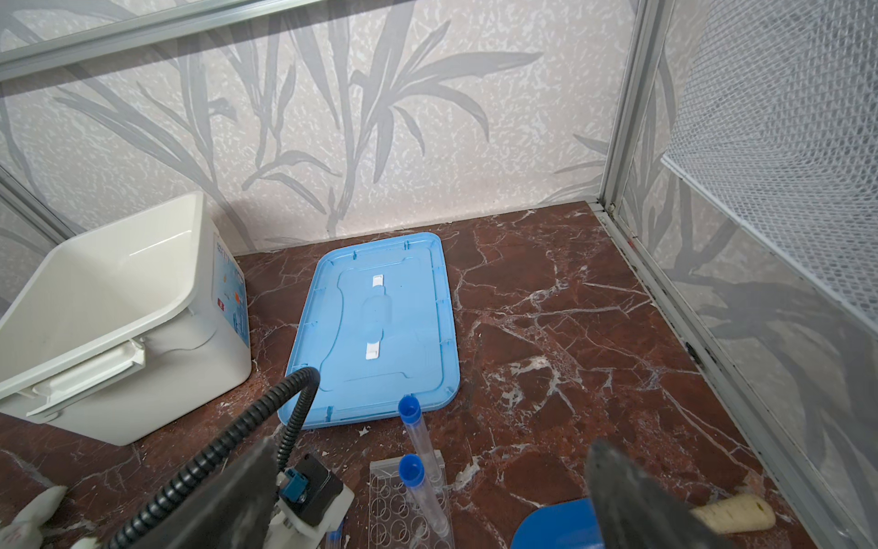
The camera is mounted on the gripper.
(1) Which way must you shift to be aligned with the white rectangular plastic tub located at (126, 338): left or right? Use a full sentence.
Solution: Relative to my fingers, the white rectangular plastic tub located at (126, 338) is on my left.
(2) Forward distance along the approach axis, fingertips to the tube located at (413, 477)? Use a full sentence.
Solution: The axial distance from the jaws to the tube located at (413, 477) is 6 centimetres.
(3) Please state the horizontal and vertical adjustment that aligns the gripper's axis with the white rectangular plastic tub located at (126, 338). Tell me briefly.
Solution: Move 31 centimetres left and 11 centimetres down.
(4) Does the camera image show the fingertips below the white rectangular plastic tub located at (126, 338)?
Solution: Yep.
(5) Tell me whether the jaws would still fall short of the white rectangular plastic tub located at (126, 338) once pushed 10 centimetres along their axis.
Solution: yep
